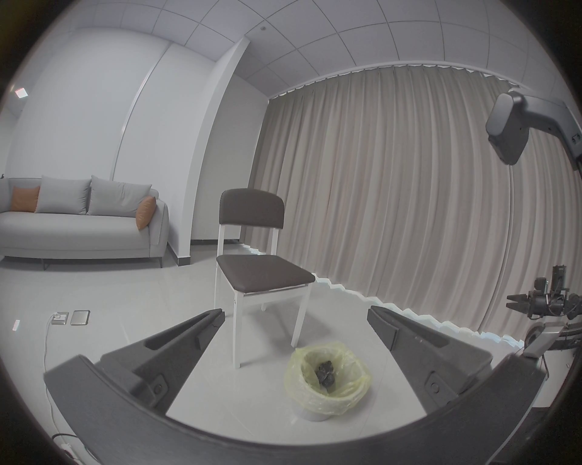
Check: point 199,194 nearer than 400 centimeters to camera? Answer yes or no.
Yes.
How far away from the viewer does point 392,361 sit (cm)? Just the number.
65.1
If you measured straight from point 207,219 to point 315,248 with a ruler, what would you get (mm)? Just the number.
1679
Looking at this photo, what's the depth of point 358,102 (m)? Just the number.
1.524
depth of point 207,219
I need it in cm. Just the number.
225.4
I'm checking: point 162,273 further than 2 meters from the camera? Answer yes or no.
No.
